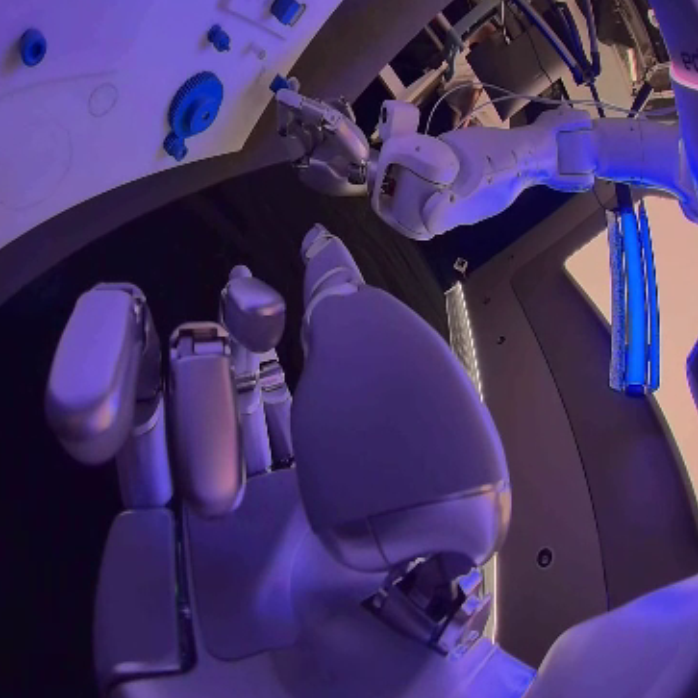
Q: I want to know how far the surface at x=454, y=283 is from the camera.
A: ~281.7cm
Q: If I'm looking through this camera, how far away is the surface at x=331, y=62?
A: ~31.9cm
Q: How far is it from the surface at x=331, y=62 over to the surface at x=308, y=47?
A: ~10.3cm
Q: How far off is the surface at x=172, y=133 from whoever took this picture?
A: ~17.7cm
Q: How far does the surface at x=448, y=275 lie from the point of view of this shot?
A: ~278.3cm
Q: Quick one: depth of the surface at x=308, y=47?
A: ~24.0cm
Q: So how far away from us is the surface at x=473, y=333 in this picture?
A: ~225.8cm
